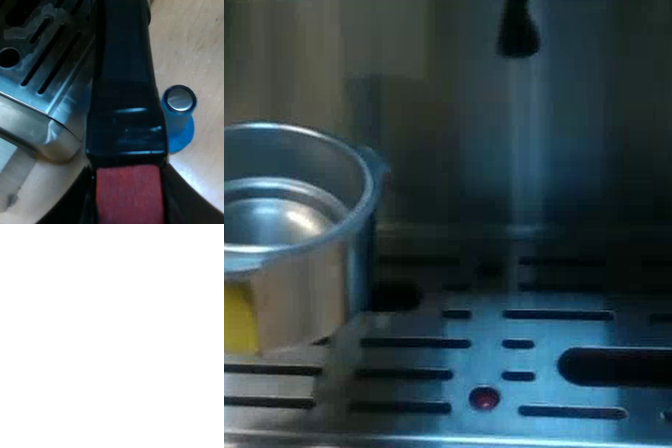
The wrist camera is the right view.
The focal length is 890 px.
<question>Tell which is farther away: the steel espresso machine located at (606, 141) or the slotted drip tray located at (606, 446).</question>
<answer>the steel espresso machine</answer>
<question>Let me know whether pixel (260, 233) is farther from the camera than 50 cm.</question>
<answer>no</answer>
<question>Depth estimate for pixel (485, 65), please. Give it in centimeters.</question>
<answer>approx. 35.0 cm</answer>
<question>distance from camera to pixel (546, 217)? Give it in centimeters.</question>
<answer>approx. 38.9 cm</answer>
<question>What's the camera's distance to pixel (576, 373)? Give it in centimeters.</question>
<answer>approx. 33.6 cm</answer>
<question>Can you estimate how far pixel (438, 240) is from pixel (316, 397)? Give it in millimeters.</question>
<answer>approx. 97 mm</answer>
